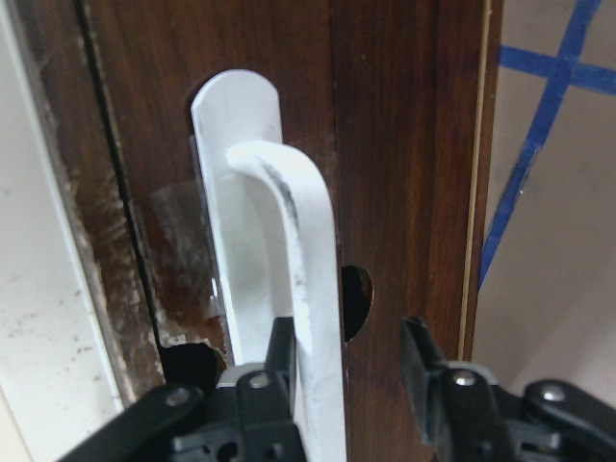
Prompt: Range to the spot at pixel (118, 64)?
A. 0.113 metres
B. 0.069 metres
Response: A. 0.113 metres

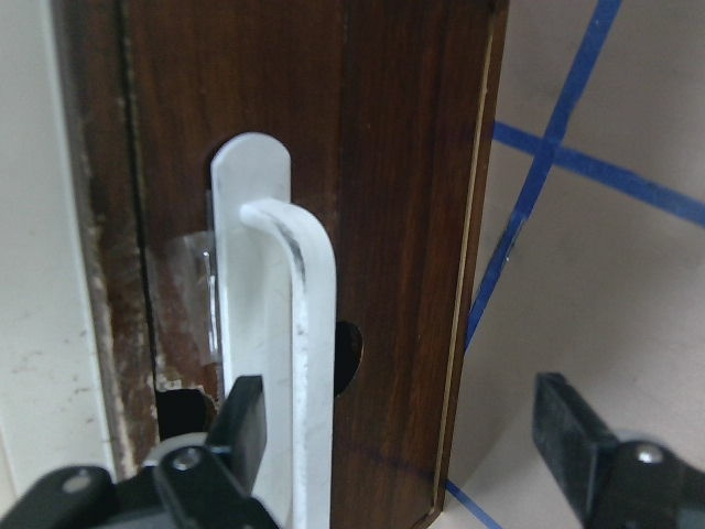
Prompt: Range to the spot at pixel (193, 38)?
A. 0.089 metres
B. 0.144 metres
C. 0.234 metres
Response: B. 0.144 metres

